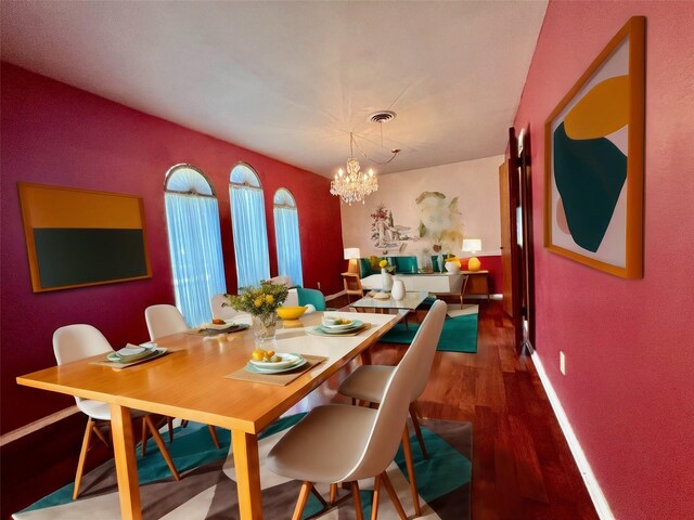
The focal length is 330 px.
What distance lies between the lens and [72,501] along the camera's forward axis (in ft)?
5.53

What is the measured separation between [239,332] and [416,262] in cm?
527

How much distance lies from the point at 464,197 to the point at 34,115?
6.30 metres

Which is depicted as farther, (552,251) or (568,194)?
(552,251)

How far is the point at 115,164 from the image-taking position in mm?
3115

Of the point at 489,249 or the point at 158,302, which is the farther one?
the point at 489,249

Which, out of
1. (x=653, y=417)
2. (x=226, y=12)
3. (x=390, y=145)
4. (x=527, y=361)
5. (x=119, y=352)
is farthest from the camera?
(x=390, y=145)

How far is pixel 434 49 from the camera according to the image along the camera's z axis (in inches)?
101

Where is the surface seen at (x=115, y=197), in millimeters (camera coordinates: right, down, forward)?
(-2172, -585, 3094)

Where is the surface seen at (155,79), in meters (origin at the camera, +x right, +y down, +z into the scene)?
(-1.61, -1.52, 2.77)

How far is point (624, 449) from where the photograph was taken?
1.21m

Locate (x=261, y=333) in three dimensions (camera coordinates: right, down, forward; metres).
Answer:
(-0.44, 0.38, 1.70)

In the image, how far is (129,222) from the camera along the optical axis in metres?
3.21

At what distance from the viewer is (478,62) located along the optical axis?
9.20 feet

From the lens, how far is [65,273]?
2711 millimetres

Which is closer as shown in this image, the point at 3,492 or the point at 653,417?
the point at 653,417

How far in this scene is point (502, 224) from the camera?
16.2 feet

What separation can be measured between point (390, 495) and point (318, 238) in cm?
573

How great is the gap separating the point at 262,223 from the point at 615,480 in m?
4.77

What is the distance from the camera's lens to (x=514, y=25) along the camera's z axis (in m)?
2.34

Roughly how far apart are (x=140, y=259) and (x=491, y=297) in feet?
19.0

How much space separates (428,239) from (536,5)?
5013 millimetres

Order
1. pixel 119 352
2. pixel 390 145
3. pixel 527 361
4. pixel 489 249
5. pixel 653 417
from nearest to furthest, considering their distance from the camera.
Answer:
pixel 653 417 < pixel 119 352 < pixel 527 361 < pixel 390 145 < pixel 489 249
